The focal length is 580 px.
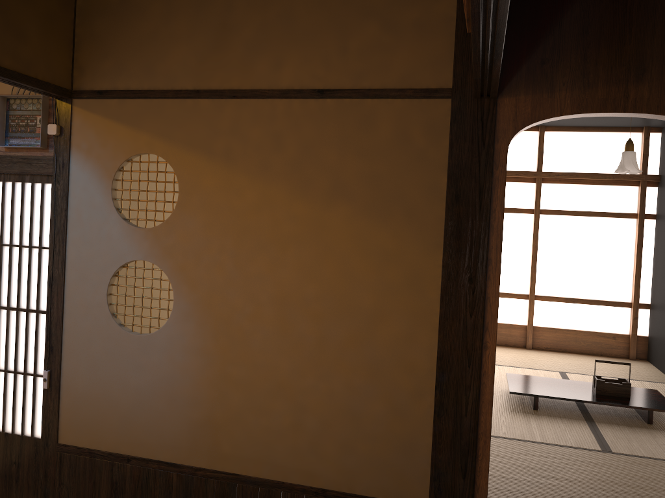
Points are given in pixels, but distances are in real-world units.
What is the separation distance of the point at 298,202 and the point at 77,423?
184cm

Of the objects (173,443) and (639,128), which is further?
(639,128)

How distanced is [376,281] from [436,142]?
75 cm

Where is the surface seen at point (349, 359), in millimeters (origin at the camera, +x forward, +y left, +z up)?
(2922, -87, -647)

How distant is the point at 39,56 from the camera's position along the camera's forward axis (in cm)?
306

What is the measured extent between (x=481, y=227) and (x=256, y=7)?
64.3 inches

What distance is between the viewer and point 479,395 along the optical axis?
9.07 ft

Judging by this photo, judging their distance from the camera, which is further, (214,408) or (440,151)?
(214,408)

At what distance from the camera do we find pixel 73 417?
10.9 feet

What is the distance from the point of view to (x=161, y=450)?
3191 millimetres

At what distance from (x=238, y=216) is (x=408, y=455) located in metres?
1.50

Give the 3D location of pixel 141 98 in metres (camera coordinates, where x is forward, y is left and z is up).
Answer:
(3.19, 1.06, 0.74)

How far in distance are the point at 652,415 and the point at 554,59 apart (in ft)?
9.76

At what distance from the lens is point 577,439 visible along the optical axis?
12.6ft

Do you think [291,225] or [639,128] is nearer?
[291,225]

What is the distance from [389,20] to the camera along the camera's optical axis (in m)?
2.86

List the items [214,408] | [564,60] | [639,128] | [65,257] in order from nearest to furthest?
[564,60] → [214,408] → [65,257] → [639,128]

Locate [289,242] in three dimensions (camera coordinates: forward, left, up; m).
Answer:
(3.00, 0.22, -0.05)

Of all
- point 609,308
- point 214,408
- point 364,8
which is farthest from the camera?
point 609,308

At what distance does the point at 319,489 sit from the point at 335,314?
2.97 feet

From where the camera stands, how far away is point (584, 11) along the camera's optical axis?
2.64 metres

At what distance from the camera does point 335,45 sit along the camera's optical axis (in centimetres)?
293

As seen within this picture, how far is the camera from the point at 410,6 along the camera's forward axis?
9.28 feet
